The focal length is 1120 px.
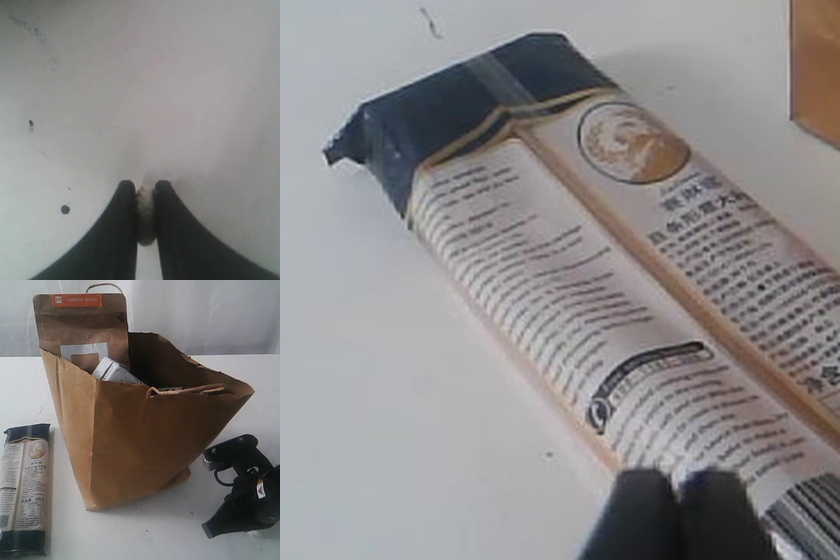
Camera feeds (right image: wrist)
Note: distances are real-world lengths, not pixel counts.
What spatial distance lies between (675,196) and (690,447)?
0.092 m

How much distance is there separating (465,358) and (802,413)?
0.108 m

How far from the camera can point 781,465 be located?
235 mm

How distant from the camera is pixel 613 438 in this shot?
26.1 cm

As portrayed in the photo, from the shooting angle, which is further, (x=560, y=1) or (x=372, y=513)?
(x=560, y=1)

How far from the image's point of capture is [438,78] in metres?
0.373

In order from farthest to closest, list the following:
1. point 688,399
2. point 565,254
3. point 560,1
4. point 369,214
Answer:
point 560,1 > point 369,214 > point 565,254 > point 688,399

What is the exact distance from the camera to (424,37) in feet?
1.522

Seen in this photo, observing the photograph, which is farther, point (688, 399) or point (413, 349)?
point (413, 349)

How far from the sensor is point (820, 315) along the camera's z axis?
273 mm

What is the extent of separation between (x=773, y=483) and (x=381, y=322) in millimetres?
148

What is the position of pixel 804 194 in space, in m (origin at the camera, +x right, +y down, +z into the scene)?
(0.077, -0.027, 0.347)

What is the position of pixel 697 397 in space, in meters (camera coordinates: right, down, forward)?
(0.032, 0.027, 0.256)

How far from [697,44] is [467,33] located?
97 millimetres

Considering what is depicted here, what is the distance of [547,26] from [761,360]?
231 millimetres

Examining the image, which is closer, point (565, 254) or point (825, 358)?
point (825, 358)

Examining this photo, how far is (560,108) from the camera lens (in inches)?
13.99

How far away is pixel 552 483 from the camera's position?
282mm

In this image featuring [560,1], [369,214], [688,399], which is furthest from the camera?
[560,1]

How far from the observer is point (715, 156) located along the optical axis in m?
0.370

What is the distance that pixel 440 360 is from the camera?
322mm

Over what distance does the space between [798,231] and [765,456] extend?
0.114 meters

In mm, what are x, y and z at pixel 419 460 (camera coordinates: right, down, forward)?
(-36, 47, 296)
